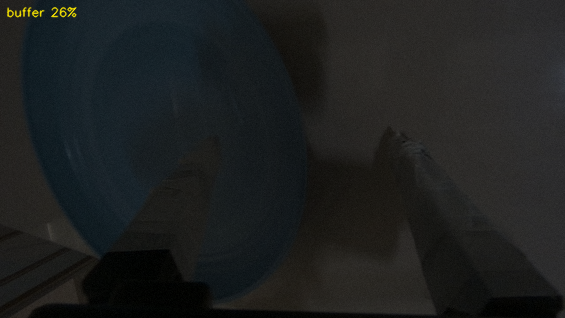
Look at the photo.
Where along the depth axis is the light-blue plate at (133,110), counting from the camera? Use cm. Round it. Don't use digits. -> nineteen centimetres
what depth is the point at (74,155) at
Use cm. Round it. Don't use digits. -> twenty centimetres
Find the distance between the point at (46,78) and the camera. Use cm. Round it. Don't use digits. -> eighteen centimetres
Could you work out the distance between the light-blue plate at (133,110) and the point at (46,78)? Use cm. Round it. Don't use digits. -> six centimetres
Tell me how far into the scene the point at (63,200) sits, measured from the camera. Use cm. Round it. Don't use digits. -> nineteen centimetres
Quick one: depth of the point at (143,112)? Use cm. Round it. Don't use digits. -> nineteen centimetres
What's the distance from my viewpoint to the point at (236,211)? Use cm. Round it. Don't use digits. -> eighteen centimetres
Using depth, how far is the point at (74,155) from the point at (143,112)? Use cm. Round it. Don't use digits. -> seven centimetres
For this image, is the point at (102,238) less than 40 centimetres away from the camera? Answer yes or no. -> yes
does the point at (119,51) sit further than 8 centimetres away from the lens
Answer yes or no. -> yes
